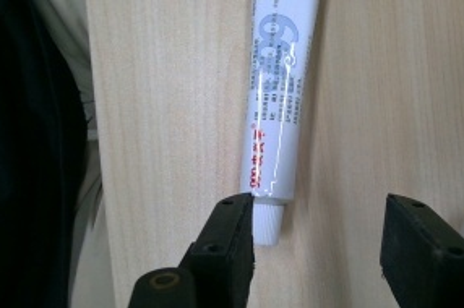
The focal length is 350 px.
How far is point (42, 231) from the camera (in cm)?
22.7
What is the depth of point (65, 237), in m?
0.237
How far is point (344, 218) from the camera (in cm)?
14.9
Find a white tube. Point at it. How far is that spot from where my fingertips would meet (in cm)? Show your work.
Where the fingertips would meet: at (311, 214), depth ≈ 11.2 cm
White tube: at (283, 17), depth ≈ 13.7 cm
Ahead = object depth − fingertip depth = 13.7 − 11.2 = 2.5 cm
Right of the fingertips ≈ -0.9 cm
Down from the fingertips ≈ -7.6 cm
Distance = √(ahead² + right² + down²) = √(2.5² + (-0.9)² + (-7.6)²) = 8.1 cm
